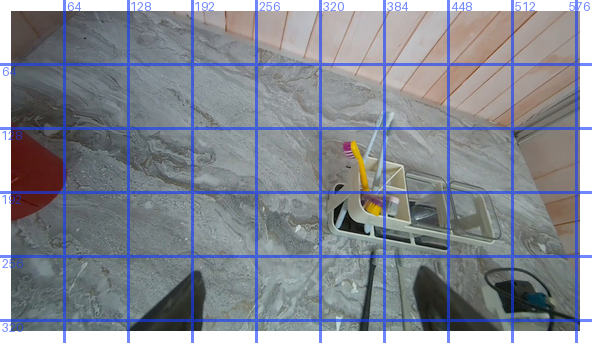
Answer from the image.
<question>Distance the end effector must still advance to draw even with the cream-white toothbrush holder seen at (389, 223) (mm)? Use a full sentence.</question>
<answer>The cream-white toothbrush holder seen at (389, 223) lies ahead of the gripper tips, along the gripper axis, by 157 mm.</answer>
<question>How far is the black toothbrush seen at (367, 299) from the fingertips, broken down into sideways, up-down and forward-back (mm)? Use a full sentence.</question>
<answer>The three-part move needed to put the fingertips on the black toothbrush seen at (367, 299) is 85 mm to the right, 243 mm down and 139 mm forward.</answer>
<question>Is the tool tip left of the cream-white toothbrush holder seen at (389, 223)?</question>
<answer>yes</answer>
